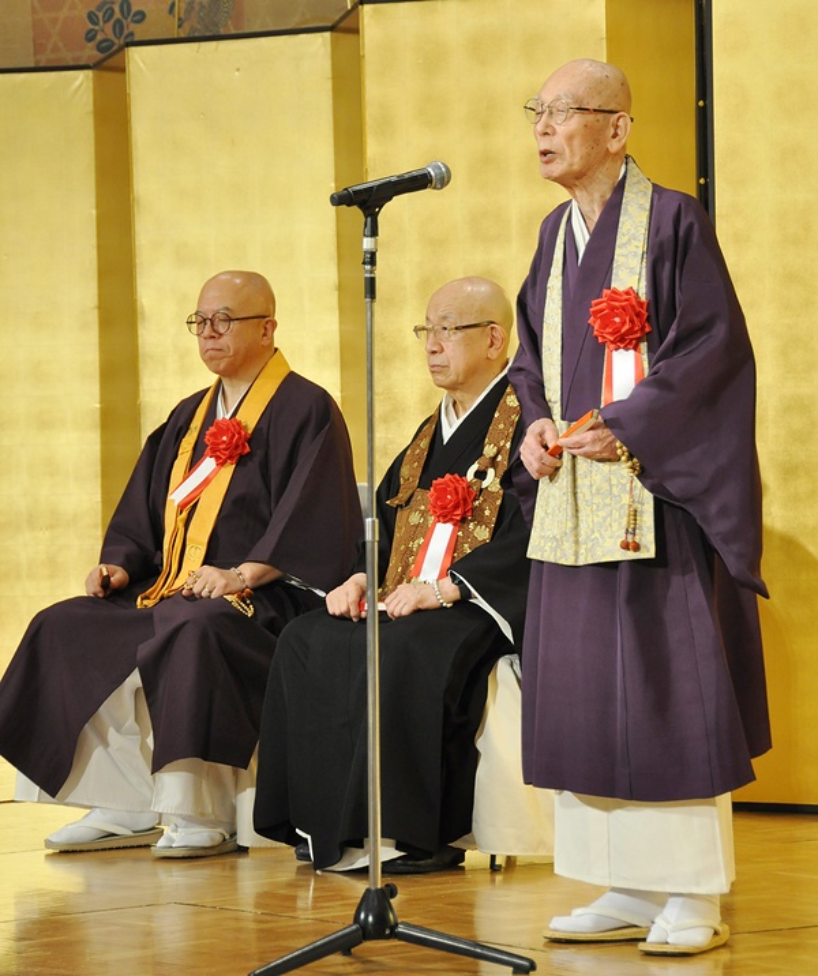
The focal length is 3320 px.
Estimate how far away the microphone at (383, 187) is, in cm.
620.3
